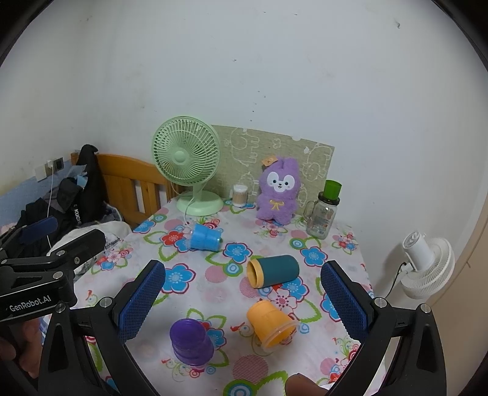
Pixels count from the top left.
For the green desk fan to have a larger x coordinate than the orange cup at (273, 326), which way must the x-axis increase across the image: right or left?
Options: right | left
left
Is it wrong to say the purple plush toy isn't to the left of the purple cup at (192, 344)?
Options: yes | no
no
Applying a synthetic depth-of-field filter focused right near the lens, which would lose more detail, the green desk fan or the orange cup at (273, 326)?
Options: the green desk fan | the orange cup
the green desk fan
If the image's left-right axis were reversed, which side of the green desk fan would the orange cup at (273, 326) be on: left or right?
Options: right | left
left
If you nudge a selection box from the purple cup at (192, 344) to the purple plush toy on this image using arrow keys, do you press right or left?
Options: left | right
right
